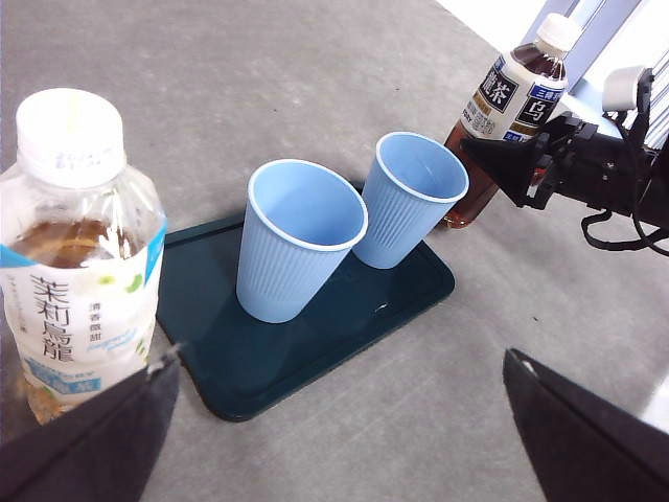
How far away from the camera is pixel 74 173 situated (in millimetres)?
153

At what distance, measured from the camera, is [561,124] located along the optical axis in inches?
15.99

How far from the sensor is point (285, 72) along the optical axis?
2.049 feet

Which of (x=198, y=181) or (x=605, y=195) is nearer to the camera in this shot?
(x=605, y=195)

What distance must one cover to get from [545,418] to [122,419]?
0.09m

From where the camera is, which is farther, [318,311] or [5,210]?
[318,311]

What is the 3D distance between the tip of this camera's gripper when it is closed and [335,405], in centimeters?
24.4

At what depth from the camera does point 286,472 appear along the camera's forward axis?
1.020 ft

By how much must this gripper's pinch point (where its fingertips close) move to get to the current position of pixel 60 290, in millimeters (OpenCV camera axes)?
(-101, -16, 46)

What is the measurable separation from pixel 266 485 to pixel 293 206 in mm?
191

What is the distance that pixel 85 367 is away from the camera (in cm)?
21.5

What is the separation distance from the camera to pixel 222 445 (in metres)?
0.31

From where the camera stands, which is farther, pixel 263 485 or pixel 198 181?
pixel 198 181

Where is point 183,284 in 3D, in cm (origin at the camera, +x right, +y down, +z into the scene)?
(-12.3, 2.5, 36.7)

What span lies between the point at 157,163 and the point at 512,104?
320mm

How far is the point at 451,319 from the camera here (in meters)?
0.45

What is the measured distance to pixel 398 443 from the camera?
0.35 meters

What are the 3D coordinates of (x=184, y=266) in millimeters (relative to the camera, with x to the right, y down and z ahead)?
(-126, 11, 379)

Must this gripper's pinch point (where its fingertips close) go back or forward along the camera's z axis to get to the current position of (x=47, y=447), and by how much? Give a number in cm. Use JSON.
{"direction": "back", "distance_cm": 4.4}

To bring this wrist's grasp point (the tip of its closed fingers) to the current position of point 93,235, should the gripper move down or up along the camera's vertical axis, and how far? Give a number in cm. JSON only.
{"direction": "up", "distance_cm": 3.5}

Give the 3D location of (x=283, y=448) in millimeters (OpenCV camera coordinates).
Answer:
(-39, 132, 320)

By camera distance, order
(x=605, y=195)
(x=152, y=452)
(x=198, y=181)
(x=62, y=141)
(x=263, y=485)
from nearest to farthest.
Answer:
(x=152, y=452), (x=62, y=141), (x=263, y=485), (x=605, y=195), (x=198, y=181)

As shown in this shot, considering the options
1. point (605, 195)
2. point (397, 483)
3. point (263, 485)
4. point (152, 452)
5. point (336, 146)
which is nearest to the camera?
point (152, 452)

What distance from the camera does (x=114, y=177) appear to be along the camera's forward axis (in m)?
0.17

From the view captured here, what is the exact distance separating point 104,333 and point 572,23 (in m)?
0.40

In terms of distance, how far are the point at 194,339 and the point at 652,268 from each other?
1.961 feet

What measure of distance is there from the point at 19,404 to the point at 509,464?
0.34 m
